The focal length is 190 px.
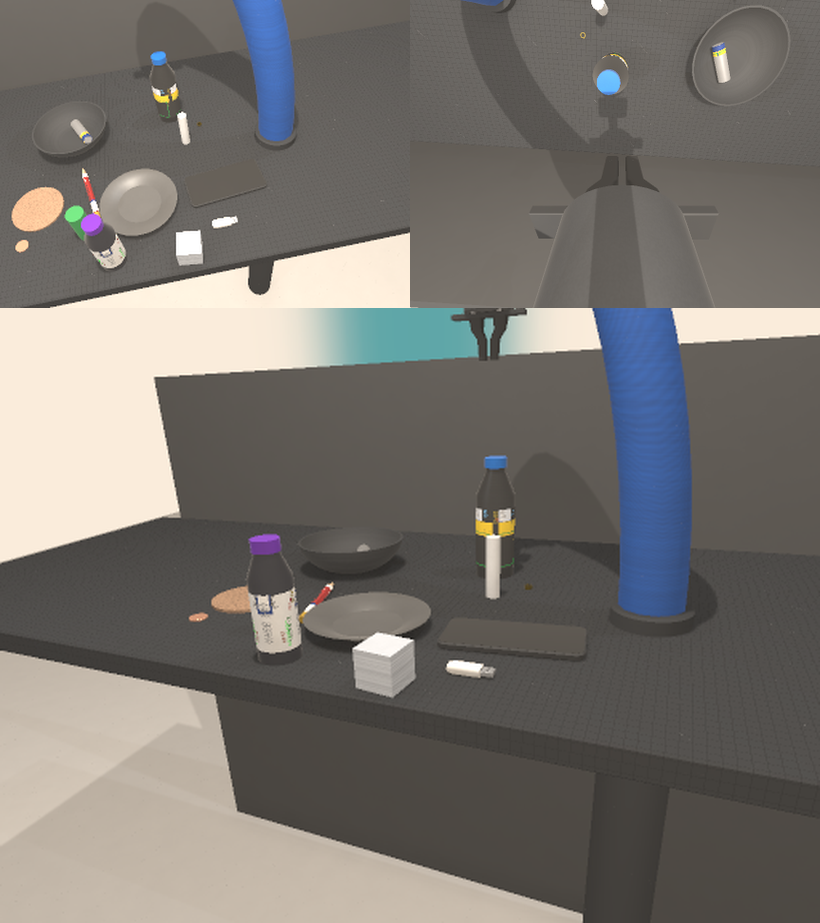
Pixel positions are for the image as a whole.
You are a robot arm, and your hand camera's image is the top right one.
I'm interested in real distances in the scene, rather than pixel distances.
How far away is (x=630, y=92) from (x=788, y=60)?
0.31 m

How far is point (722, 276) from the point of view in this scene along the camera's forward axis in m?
0.32

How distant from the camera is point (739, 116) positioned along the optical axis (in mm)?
423

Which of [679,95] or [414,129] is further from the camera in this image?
[414,129]

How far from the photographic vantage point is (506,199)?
0.43 m

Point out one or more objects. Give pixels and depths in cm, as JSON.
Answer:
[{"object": "cylinder", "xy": [599, 5], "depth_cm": 26.1}, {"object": "bowl", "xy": [746, 53], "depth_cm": 35.1}, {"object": "bottle", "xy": [609, 76], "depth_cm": 23.3}, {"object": "battery", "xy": [720, 62], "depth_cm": 34.2}]

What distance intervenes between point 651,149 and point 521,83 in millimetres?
336

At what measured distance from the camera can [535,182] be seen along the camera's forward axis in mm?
482

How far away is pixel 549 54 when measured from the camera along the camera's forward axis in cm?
37.1

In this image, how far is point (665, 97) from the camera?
16.03 inches

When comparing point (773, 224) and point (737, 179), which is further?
point (737, 179)

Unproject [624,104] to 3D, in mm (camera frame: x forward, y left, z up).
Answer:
(420, -23, 113)

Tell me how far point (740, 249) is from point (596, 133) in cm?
37.1

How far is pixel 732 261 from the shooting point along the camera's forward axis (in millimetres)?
336

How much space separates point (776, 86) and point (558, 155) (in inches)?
22.47

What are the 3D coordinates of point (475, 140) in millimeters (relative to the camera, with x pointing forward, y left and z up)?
(486, 357, 39)

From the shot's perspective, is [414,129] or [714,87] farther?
[414,129]

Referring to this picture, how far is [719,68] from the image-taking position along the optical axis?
0.35 m
